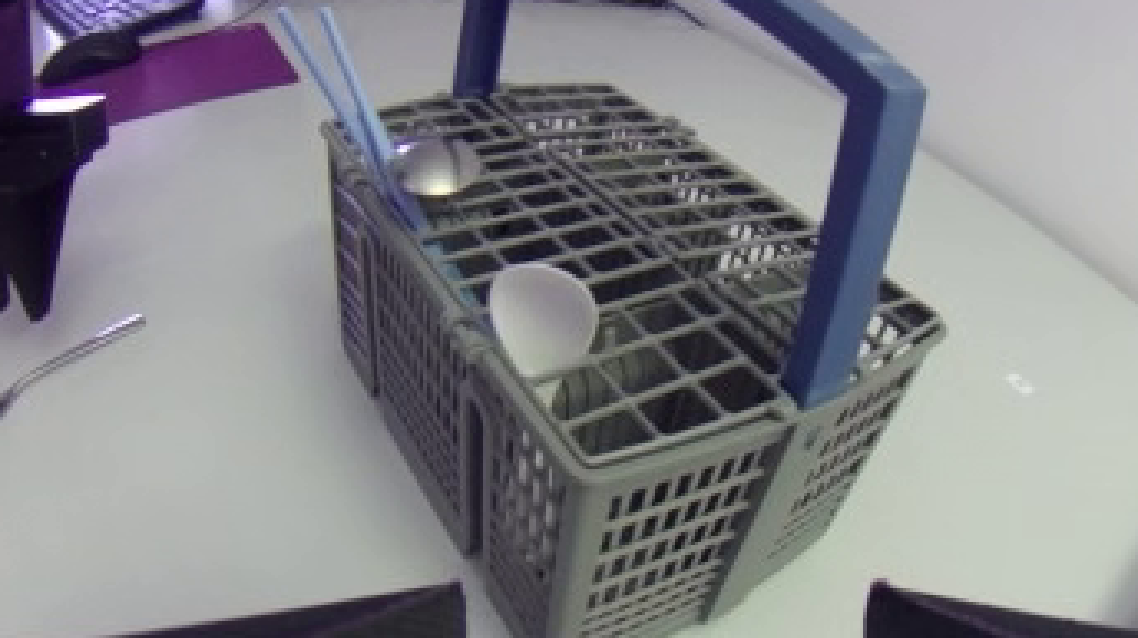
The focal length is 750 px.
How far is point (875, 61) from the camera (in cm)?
14.9
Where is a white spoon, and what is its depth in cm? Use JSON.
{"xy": [544, 319], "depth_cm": 17.9}
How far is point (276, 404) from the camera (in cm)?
31.4
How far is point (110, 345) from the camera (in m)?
0.315
